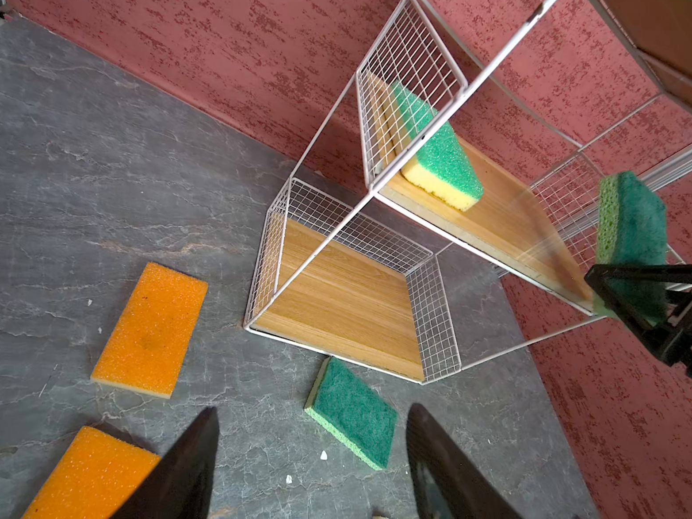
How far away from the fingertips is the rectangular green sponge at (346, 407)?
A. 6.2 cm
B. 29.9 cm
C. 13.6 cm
B. 29.9 cm
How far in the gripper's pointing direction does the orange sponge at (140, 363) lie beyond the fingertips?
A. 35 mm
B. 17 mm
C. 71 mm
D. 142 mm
D. 142 mm
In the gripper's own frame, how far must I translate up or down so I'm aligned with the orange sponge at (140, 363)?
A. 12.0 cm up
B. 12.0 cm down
B. 12.0 cm down
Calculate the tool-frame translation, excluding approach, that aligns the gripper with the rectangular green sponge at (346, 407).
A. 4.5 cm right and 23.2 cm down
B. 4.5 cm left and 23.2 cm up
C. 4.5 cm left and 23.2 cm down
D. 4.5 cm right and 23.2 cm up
A. 4.5 cm right and 23.2 cm down
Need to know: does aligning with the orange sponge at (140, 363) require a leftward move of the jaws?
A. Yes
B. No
A. Yes
